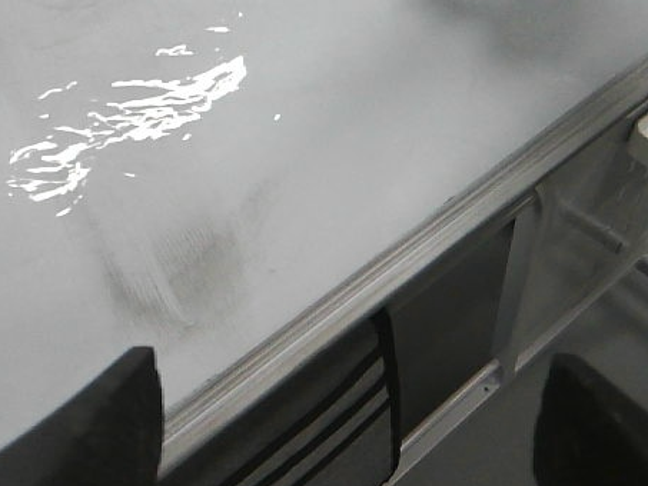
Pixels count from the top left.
**Question:** please estimate depth for the surface at (x=95, y=455)
Report lengths in metres. No need to be exact.
**Answer:** 0.09 metres.

**Question:** Please report the distance between the lens and the surface at (x=2, y=85). Report lengths in metres. No need to be exact.
**Answer:** 0.24 metres.

**Question:** Estimate the true distance between the surface at (x=334, y=190) and the surface at (x=195, y=107). Report lengths in metres. No need to be exact.
**Answer:** 0.07 metres.

**Question:** Camera-to-surface at (x=396, y=448) range? Report lengths in metres. No need to be exact.
**Answer:** 0.60 metres.

**Question:** For the log: distance between the surface at (x=255, y=359) and the surface at (x=95, y=455)? Report lengths in metres. No need to be exact.
**Answer:** 0.20 metres.

**Question:** closer one? the surface at (x=334, y=190) / the surface at (x=271, y=468)
**Answer:** The surface at (x=334, y=190).

**Question:** Report the depth value at the surface at (x=195, y=107). Report lengths in metres. No need to be exact.
**Answer:** 0.27 metres.

**Question:** How far is it from the surface at (x=396, y=448) over to the surface at (x=271, y=468)? Report lengths in metres. No need to be exact.
**Answer:** 0.19 metres.

